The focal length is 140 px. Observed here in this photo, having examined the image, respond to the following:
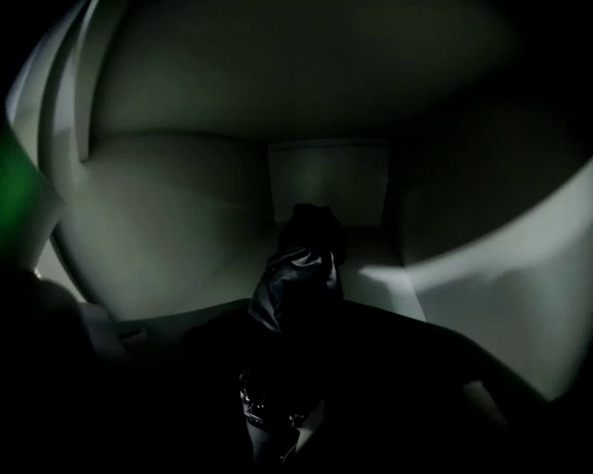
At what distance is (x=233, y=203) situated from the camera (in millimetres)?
223

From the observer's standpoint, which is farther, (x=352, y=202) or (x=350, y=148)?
(x=352, y=202)

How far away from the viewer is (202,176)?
0.524 feet

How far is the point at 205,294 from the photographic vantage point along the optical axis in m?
0.161

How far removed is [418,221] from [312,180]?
227 millimetres

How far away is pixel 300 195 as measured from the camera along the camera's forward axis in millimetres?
330

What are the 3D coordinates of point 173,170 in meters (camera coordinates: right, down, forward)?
(-0.141, -0.071, 0.121)

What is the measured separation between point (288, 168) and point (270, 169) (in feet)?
0.153

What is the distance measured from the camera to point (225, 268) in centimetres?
21.0

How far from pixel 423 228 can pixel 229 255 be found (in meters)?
0.292

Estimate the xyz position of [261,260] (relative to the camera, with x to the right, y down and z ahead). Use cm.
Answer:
(-5.9, 4.6, 22.6)

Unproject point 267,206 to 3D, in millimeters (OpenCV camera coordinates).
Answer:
(-72, -62, 328)

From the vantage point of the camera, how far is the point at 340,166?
0.928 ft

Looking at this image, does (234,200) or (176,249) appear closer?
(176,249)

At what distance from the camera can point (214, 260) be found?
194 mm

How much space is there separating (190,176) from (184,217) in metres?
0.051

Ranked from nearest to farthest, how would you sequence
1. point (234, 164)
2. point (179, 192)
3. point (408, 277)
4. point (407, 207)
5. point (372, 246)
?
point (179, 192) → point (408, 277) → point (407, 207) → point (234, 164) → point (372, 246)

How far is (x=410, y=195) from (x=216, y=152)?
0.301 metres

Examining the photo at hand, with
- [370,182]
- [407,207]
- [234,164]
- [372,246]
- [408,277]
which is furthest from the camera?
[370,182]

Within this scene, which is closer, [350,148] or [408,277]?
[408,277]

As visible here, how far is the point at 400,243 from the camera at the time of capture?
20.5cm

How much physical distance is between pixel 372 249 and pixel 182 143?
0.327 meters

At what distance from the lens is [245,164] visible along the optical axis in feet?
0.778
